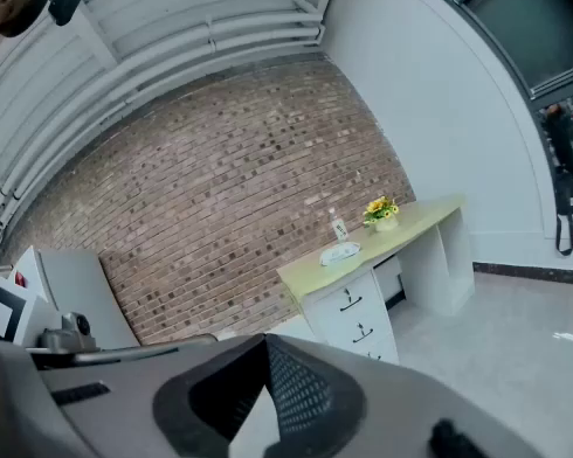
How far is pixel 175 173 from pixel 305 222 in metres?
1.035

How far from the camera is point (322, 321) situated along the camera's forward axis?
27.56 inches

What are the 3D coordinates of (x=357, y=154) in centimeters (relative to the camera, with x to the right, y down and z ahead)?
(60.5, -63.5, 144.6)

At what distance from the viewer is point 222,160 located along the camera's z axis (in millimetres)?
1228

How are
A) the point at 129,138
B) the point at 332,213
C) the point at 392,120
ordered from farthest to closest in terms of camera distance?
1. the point at 392,120
2. the point at 129,138
3. the point at 332,213

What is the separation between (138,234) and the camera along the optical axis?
1.058 meters

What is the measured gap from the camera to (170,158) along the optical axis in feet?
3.797

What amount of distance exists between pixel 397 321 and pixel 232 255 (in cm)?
132.2

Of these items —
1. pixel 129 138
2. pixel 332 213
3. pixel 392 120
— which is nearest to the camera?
pixel 332 213

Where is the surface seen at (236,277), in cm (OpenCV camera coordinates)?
(-34.4, 33.7, 116.5)

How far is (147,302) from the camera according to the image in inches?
40.05

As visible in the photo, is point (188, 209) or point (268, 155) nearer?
point (188, 209)

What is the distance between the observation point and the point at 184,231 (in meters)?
1.127

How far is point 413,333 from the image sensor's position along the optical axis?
0.939 m

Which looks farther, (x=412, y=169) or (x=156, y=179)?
(x=412, y=169)

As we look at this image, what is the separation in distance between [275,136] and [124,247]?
1456 millimetres

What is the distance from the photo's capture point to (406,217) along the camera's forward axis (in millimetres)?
950

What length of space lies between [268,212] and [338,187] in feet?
1.921

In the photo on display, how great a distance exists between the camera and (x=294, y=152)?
1.337m

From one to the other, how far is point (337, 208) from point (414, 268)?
714 millimetres

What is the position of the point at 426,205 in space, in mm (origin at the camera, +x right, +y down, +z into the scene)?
(906, -173, 1017)

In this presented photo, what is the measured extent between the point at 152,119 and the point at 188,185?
0.758 m

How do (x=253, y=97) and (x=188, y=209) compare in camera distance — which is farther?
(x=253, y=97)
